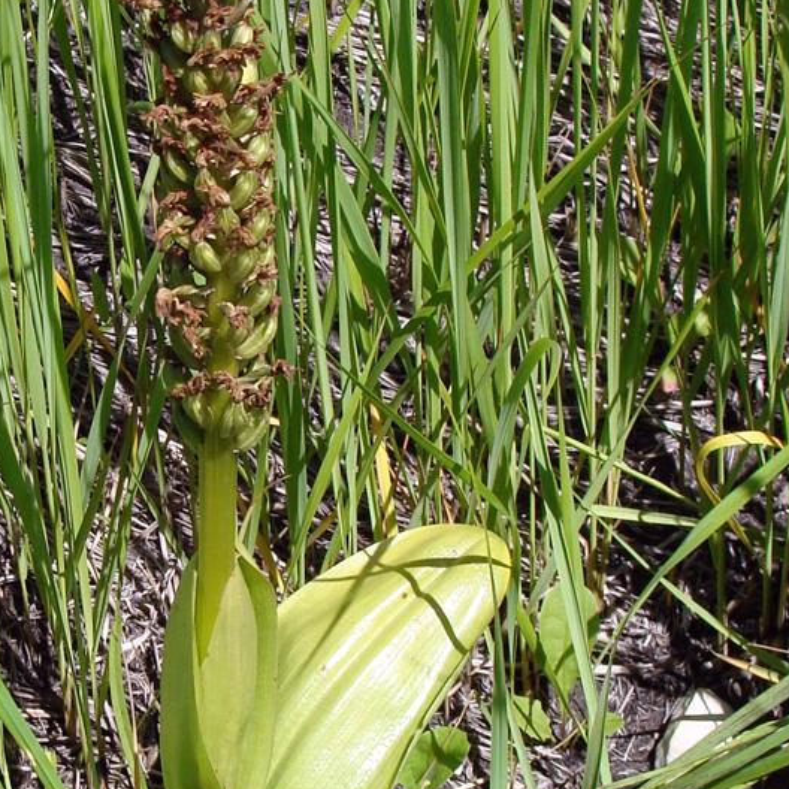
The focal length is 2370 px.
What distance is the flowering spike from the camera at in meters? approx. 0.628 metres
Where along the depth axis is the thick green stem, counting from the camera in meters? approx. 0.681 metres
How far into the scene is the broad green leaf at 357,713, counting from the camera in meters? approx. 0.749 metres
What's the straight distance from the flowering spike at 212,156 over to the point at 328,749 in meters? approx. 0.214 metres
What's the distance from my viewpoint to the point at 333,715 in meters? approx. 0.747 metres
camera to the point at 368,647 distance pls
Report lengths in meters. approx. 0.755 metres
